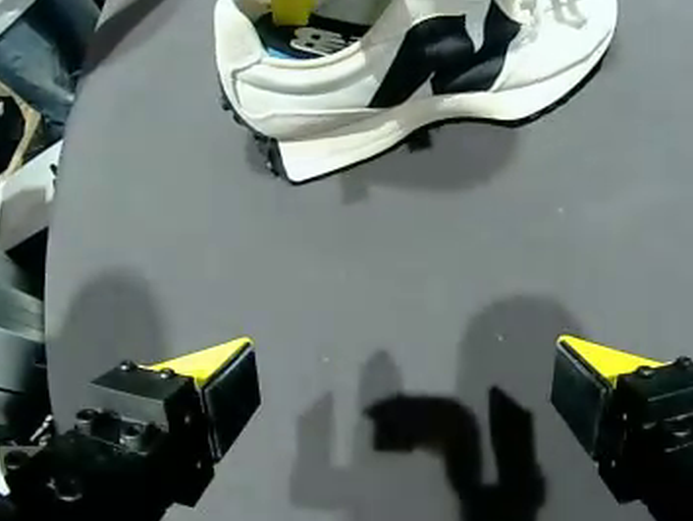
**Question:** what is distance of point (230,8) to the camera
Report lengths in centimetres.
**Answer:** Around 18.3 cm.

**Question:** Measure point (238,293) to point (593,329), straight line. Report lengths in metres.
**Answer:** Close to 0.216 m.

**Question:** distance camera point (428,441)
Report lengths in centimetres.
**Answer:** Point (428,441) sits about 20.8 cm away.

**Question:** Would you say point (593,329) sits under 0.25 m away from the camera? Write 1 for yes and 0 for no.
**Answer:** 1

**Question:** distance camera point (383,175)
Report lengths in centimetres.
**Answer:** Point (383,175) sits about 26.6 cm away.

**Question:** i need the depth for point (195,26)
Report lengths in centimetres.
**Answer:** Somewhere near 38.2 cm.

